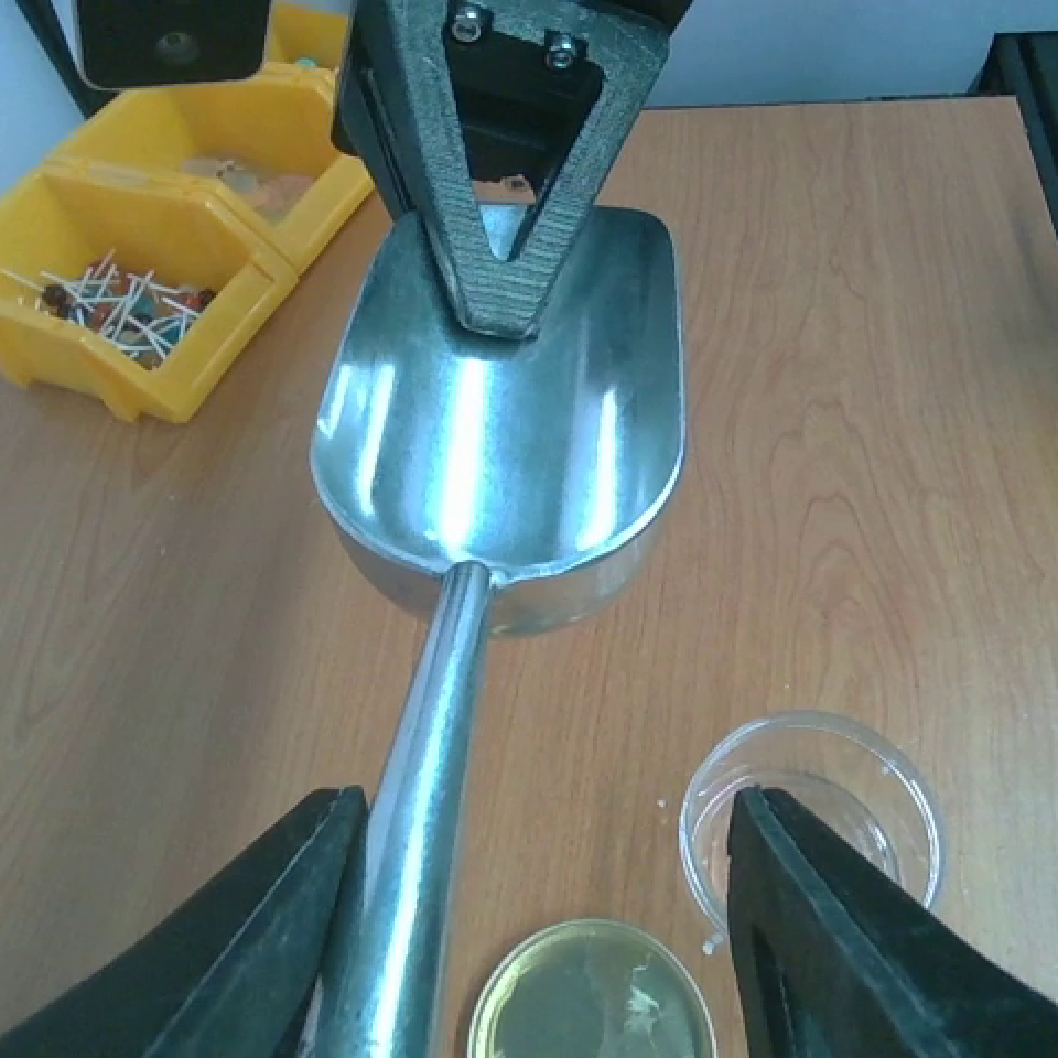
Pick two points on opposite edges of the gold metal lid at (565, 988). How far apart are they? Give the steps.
True size ≈ 7.7 cm
Endpoints: (486, 988), (697, 988)
Apparent size = 697 - 486 = 211 px
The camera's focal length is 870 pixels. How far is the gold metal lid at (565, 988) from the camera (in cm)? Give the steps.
Depth = focal length × true size / apparent size = 870 × 7.7 / 211 = 31.7 cm
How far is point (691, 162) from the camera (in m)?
0.582
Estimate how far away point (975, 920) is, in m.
0.309
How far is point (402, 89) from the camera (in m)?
0.173
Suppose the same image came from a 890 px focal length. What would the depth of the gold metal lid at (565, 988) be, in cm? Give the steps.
Depth = focal length × true size / apparent size = 890 × 7.7 / 211 = 32.5 cm
